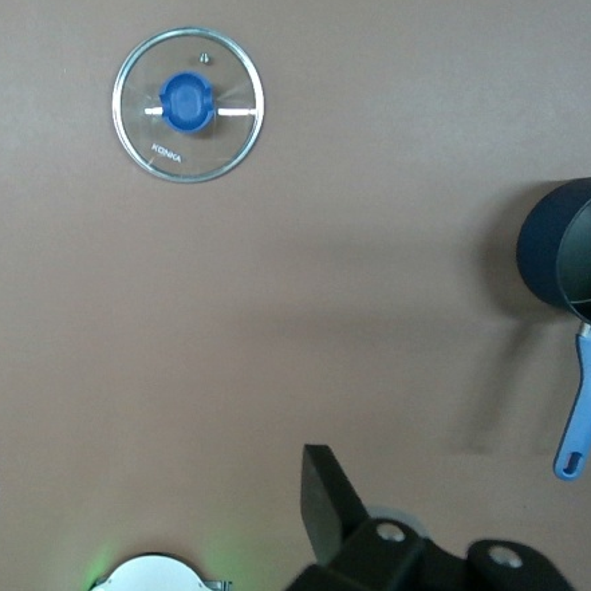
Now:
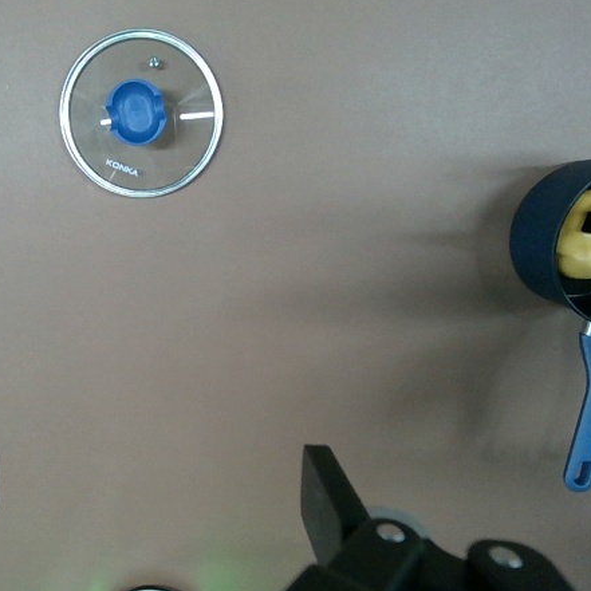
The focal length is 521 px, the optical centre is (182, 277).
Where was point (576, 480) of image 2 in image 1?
[565, 470]
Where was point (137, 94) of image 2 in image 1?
[189, 85]
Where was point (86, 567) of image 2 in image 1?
[97, 532]
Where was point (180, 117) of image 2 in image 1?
[219, 112]
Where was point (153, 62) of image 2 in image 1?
[203, 58]
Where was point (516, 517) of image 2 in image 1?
[506, 509]
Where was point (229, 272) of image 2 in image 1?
[257, 258]
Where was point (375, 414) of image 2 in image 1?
[382, 402]
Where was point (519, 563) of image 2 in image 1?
on the gripper
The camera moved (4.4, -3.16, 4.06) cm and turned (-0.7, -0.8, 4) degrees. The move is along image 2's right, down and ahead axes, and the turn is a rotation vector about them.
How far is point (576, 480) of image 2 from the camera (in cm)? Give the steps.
Match in image 1: (565, 470)
Lens distortion: small
Without the rotation = (565, 470) rotated by (0.7, 0.8, -4) degrees = (587, 437)
Parallax in y = 437 − 480 = -43 px
Pixels from centre = 437 − 277 = 160 px
Depth = (focal length × move down − pixels from centre × move ahead) ÷ parallax = (521 × (-3.16) − 160 × 4.06) ÷ (-43) = (-1646.36 − 649.6) ÷ (-43) = -2295.96 ÷ (-43) = 53.4 cm
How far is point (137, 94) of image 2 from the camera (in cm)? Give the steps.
Match in image 1: (189, 85)
Lens distortion: small
Without the rotation = (189, 85) rotated by (0.7, 0.8, -4) degrees = (183, 77)
Parallax in x = 183 − 137 = 46 px
Pixels from centre = 183 − 182 = 1 px
Depth = (focal length × move right − pixels from centre × move ahead) ÷ parallax = (521 × 4.4 − 1 × 4.06) ÷ 46 = (2292.4 − 4.06) ÷ 46 = 2288.34 ÷ 46 = 49.7 cm
